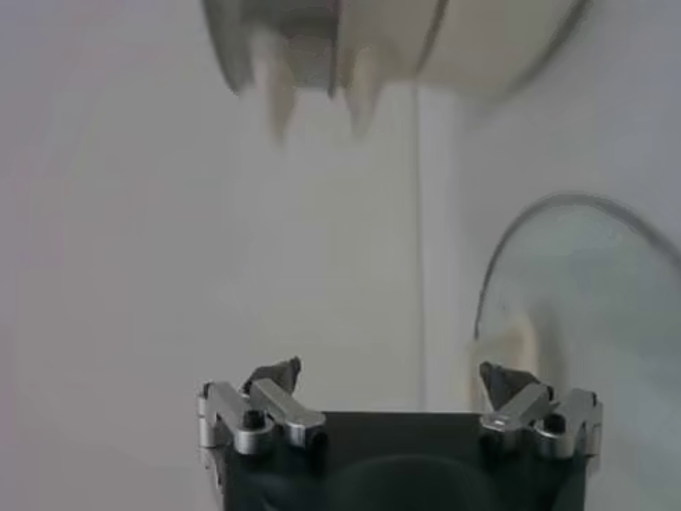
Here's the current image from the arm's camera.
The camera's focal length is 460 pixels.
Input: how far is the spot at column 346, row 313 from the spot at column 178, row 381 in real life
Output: 9.3 inches
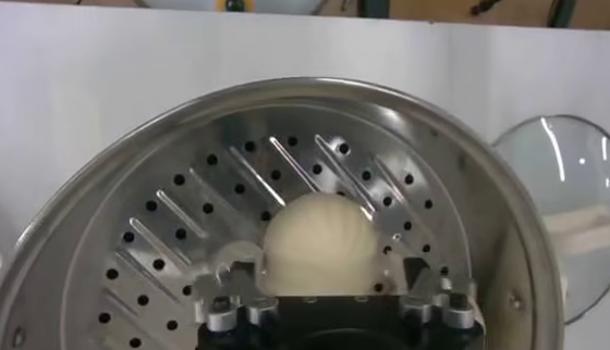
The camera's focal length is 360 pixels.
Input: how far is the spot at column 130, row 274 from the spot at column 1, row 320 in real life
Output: 3.0 inches
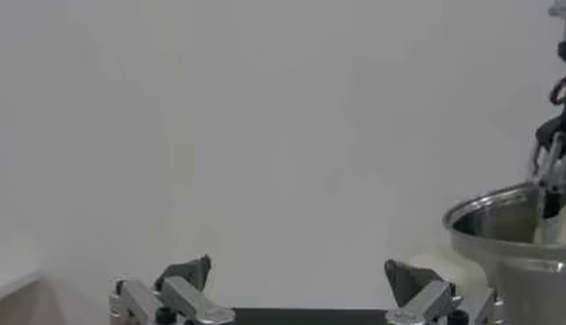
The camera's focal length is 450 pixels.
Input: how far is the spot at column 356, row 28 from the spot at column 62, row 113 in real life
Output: 20.1 inches
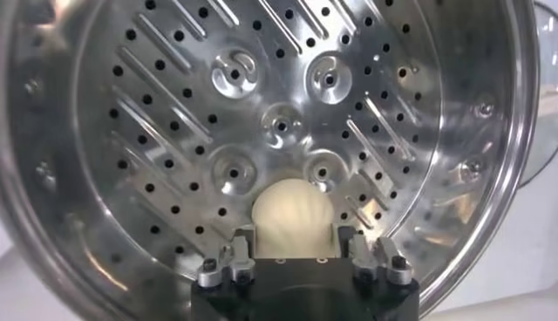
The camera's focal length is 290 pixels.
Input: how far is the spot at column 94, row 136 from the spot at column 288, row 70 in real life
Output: 5.5 inches
